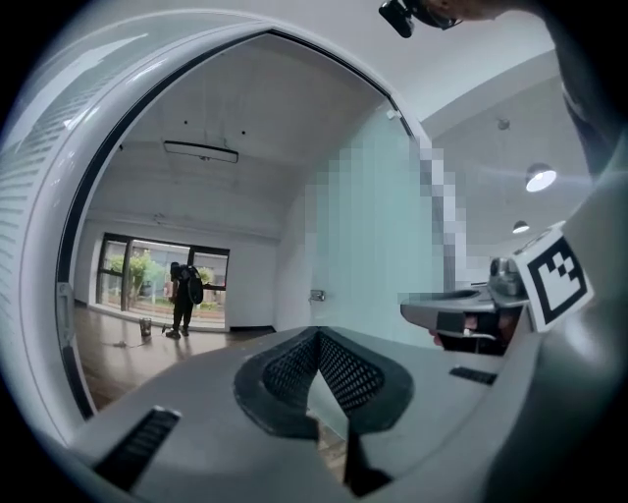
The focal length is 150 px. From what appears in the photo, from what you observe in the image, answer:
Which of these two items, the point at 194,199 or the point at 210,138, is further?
the point at 194,199

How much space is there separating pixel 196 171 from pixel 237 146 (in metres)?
1.299

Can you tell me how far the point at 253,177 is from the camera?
2965 mm

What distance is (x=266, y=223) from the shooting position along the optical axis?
3.364 meters

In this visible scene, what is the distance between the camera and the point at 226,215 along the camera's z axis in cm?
297.3

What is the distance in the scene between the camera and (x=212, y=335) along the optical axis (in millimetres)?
2389

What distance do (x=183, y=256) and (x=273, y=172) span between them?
110.25 inches

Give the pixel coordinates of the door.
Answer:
(363, 247)

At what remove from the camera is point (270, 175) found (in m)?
2.942

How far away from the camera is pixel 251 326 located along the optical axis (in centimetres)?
305.0

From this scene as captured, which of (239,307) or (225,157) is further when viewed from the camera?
(239,307)

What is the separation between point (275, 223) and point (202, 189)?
6.284 feet

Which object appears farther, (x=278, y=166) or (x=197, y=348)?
(x=278, y=166)

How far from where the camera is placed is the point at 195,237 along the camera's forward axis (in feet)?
9.104

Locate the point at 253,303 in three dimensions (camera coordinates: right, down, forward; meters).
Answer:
(-1.414, 1.169, 3.154)

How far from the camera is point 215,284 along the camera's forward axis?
299.3 cm

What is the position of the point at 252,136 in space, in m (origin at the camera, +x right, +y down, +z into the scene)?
(-1.054, -1.957, 2.006)

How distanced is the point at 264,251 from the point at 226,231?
100.1 centimetres
